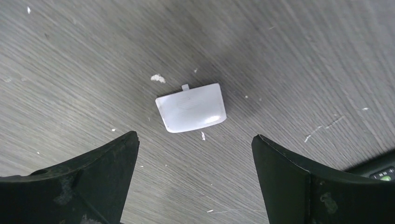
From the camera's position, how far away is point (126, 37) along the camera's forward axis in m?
0.127

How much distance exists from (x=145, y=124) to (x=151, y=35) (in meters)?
0.072

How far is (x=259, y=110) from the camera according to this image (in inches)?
6.43

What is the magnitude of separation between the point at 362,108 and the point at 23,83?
0.864ft

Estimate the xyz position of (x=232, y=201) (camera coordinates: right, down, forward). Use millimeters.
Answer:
(40, 105, 238)

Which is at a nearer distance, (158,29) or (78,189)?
(78,189)

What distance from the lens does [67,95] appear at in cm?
14.9

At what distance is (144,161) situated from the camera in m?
0.192

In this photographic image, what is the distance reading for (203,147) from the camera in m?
0.185

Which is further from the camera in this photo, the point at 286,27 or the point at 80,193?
the point at 286,27

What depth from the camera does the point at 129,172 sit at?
12.7 cm

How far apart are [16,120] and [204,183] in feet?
0.579

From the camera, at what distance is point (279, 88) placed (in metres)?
0.152

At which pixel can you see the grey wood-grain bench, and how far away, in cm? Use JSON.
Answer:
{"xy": [302, 56], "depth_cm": 13.8}

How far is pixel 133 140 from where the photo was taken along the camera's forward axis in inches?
5.28

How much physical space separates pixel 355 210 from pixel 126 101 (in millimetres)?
144

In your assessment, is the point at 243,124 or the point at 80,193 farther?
the point at 243,124

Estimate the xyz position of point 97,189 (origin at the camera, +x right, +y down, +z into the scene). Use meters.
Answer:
(-0.044, 0.033, 0.087)

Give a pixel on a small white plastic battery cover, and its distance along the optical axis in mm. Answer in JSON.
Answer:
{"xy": [190, 108], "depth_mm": 154}
